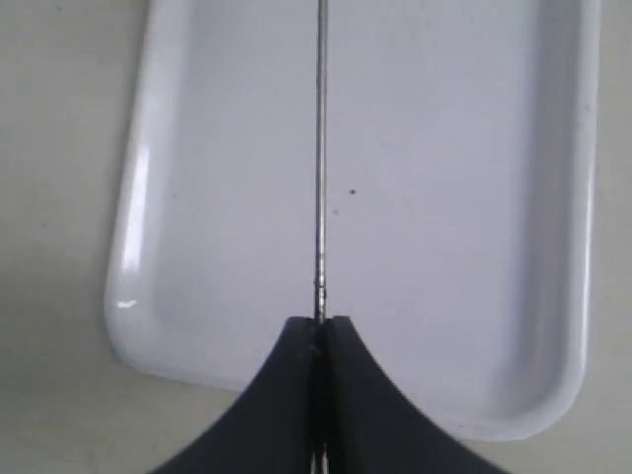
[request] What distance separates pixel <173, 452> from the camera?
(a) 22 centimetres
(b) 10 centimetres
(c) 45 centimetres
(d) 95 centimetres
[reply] (a) 22 centimetres
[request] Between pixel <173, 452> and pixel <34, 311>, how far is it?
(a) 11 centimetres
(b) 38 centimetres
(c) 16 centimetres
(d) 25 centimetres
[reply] (a) 11 centimetres
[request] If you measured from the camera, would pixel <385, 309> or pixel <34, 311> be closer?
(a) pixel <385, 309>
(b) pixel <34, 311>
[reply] (a) pixel <385, 309>
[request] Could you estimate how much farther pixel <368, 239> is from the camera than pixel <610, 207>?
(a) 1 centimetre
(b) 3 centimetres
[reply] (b) 3 centimetres
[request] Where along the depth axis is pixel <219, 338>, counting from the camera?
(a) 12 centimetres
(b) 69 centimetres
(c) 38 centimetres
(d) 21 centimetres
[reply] (d) 21 centimetres
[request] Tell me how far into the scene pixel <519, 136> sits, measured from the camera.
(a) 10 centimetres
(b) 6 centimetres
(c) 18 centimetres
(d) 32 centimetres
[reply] (c) 18 centimetres
